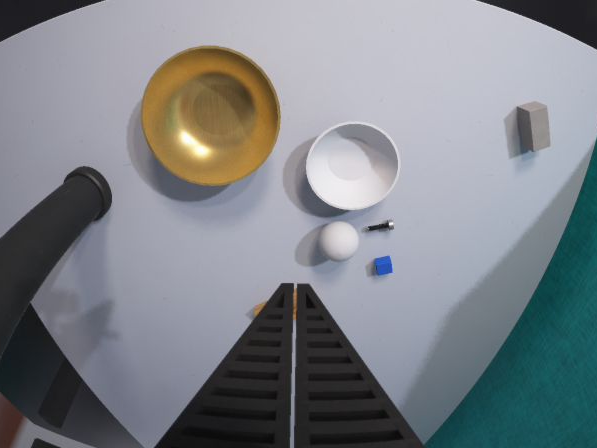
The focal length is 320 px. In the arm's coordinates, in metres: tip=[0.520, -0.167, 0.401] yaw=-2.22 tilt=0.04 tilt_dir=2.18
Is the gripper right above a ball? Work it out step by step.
Ball: at (338, 241)
Spot straight below the gripper: (302, 111)
Offset right in the image ≈ 0.051 m
Offset up in the image ≈ -0.156 m
Image right, in the arm's axes = (cos(yaw), sin(yaw)) = (cos(-2.22), sin(-2.22)) = (-0.605, -0.797)
Image up, in the arm's axes = (-sin(yaw), cos(yaw)) = (0.797, -0.605)
Move = offset right * image right + offset up * image up = 0.051 * (-0.605, -0.797) + (-0.156) * (0.797, -0.605) = (-0.155, 0.054) m
Goal = tip + move = (0.520, -0.167) + (-0.155, 0.054) = (0.365, -0.113) m
Distance to move = sqrt((-0.155)^2 + 0.054^2) = 0.164 m
Lined up (within 0.02 m)? 0.164 >= 0.02, so no
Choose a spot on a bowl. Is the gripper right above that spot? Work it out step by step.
Bowl: at (353, 165)
Spot straight below the gripper: (302, 111)
Offset right in the image ≈ 0.068 m
Offset up in the image ≈ -0.069 m
Image right, in the arm's axes = (cos(yaw), sin(yaw)) = (cos(-2.22), sin(-2.22)) = (-0.605, -0.797)
Image up, in the arm's axes = (-sin(yaw), cos(yaw)) = (0.797, -0.605)
Move = offset right * image right + offset up * image up = 0.068 * (-0.605, -0.797) + (-0.069) * (0.797, -0.605) = (-0.096, -0.012) m
Goal = tip + move = (0.520, -0.167) + (-0.096, -0.012) = (0.424, -0.179) m
Distance to move = sqrt((-0.096)^2 + (-0.012)^2) = 0.097 m
Lined up (within 0.02 m)? 0.097 >= 0.02, so no
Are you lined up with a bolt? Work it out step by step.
Bolt: at (382, 226)
Spot straight below the gripper: (302, 111)
Offset right in the image ≈ 0.119 m
Offset up in the image ≈ -0.156 m
Image right, in the arm's axes = (cos(yaw), sin(yaw)) = (cos(-2.22), sin(-2.22)) = (-0.605, -0.797)
Image up, in the arm's axes = (-sin(yaw), cos(yaw)) = (0.797, -0.605)
Move = offset right * image right + offset up * image up = 0.119 * (-0.605, -0.797) + (-0.156) * (0.797, -0.605) = (-0.196, 0.000) m
Goal = tip + move = (0.520, -0.167) + (-0.196, 0.000) = (0.324, -0.167) m
Distance to move = sqrt((-0.196)^2 + 0.000^2) = 0.196 m
Lined up (within 0.02 m)? 0.196 >= 0.02, so no
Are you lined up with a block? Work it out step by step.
Block: at (383, 265)
Spot straight below the gripper: (302, 111)
Offset right in the image ≈ 0.131 m
Offset up in the image ≈ -0.222 m
Image right, in the arm's axes = (cos(yaw), sin(yaw)) = (cos(-2.22), sin(-2.22)) = (-0.605, -0.797)
Image up, in the arm's axes = (-sin(yaw), cos(yaw)) = (0.797, -0.605)
Move = offset right * image right + offset up * image up = 0.131 * (-0.605, -0.797) + (-0.222) * (0.797, -0.605) = (-0.256, 0.030) m
Goal = tip + move = (0.520, -0.167) + (-0.256, 0.030) = (0.264, -0.137) m
Distance to move = sqrt((-0.256)^2 + 0.030^2) = 0.258 m
Lined up (within 0.02 m)? 0.258 >= 0.02, so no
